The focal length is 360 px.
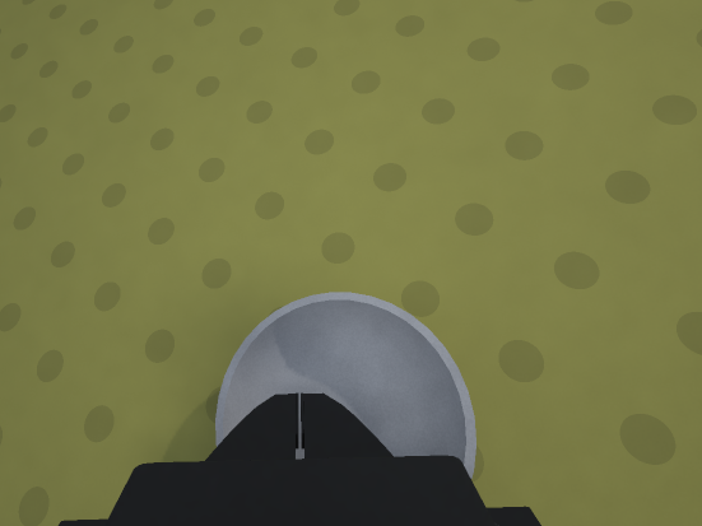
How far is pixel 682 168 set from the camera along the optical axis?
16.2cm

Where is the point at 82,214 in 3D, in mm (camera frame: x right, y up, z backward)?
(-155, 28, -189)

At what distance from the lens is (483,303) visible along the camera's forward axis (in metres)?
0.152

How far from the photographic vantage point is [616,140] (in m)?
0.169

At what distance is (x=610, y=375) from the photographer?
139mm

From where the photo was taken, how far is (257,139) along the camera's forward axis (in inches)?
7.54

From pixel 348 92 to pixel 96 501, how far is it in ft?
0.747

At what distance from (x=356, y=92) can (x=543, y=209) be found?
10.9cm

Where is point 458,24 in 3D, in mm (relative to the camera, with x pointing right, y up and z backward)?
(56, 128, -201)

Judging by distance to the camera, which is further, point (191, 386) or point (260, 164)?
point (260, 164)

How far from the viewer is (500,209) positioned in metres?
0.164

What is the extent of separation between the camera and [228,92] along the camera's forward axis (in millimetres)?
205

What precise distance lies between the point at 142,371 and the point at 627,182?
0.742 feet

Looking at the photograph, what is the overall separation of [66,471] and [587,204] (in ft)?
0.829

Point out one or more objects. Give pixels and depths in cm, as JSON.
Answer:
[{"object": "bowl", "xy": [356, 372], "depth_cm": 14.3}]

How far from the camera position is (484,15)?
7.88 inches
